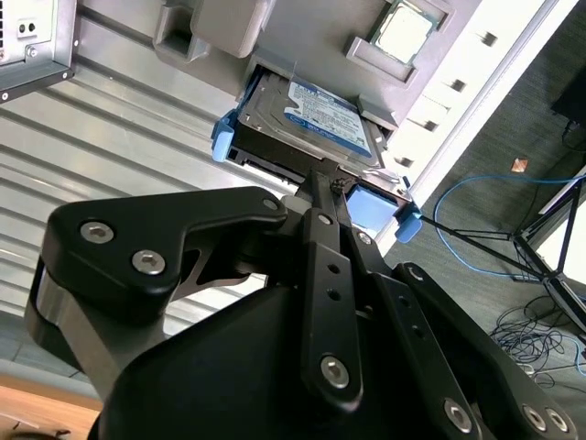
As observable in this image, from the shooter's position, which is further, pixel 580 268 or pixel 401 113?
pixel 580 268

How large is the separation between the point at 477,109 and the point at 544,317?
1.603m

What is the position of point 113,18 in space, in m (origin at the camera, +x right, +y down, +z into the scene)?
(-0.145, -0.162, 0.291)

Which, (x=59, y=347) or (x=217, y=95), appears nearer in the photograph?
(x=59, y=347)

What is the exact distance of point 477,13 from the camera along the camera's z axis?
27.6 centimetres

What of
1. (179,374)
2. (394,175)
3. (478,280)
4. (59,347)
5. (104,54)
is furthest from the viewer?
(478,280)

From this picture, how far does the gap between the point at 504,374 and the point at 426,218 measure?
4.128 feet

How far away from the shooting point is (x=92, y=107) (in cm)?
33.1

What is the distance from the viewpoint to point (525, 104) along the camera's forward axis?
3.569 ft

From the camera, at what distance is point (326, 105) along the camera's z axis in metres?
0.261

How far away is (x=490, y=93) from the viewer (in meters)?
0.309

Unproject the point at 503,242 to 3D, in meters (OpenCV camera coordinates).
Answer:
(0.776, 0.090, 1.321)

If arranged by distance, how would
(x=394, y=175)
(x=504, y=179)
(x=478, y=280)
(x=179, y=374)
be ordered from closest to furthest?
1. (x=179, y=374)
2. (x=394, y=175)
3. (x=504, y=179)
4. (x=478, y=280)

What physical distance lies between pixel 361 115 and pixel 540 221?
3.753 feet

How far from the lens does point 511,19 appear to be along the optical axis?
0.912 feet

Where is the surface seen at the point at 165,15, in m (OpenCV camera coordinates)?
(-0.088, -0.141, 0.249)

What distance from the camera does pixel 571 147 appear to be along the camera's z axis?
1.150m

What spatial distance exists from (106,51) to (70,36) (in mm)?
27

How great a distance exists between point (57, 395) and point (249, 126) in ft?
3.210

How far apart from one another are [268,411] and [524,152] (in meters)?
1.369

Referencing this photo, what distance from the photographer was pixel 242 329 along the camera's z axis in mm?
71

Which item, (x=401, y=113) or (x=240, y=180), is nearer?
(x=401, y=113)

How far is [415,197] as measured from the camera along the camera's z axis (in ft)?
1.201
